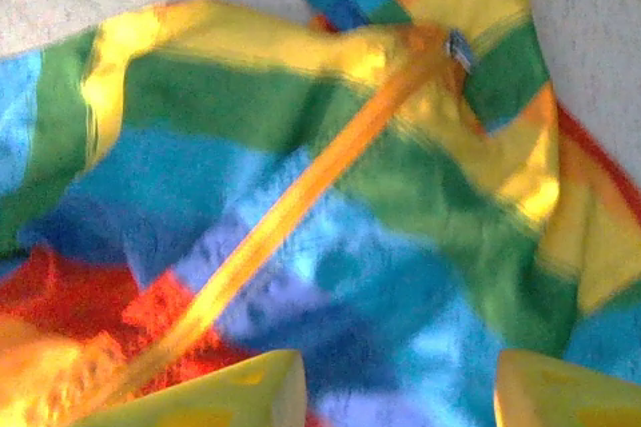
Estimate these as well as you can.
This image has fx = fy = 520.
Q: How far are the gripper fingertips from the small slider at x=460, y=48? Answer in inches. Roughly is fine.
A: 11 inches
